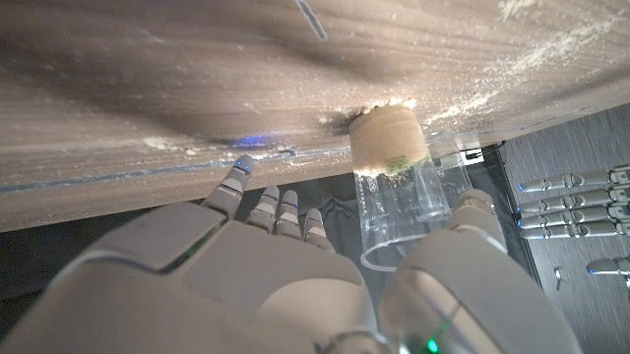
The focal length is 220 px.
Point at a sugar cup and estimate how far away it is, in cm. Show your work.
Pixel: (403, 187)
Edges: (357, 191), (441, 184)
Apparent size = sqrt((441 - 357)^2 + (191 - 184)^2) = 84 px
Physical size ≈ 6.8 cm
Depth = focal length * physical size / apparent size = 220 * 6.8 / 84 = 17.8 cm
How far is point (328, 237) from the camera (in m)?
0.58
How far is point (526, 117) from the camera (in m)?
0.41
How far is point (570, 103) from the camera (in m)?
0.38
